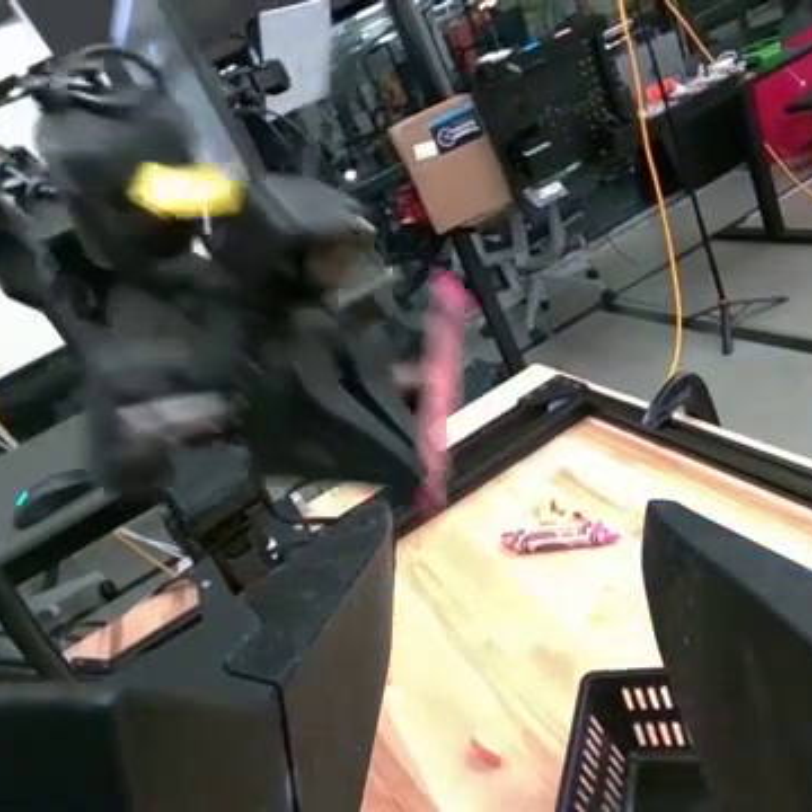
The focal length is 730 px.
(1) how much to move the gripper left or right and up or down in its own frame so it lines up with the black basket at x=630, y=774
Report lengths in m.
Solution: right 0.080, down 0.267
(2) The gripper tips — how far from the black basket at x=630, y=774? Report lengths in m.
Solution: 0.343
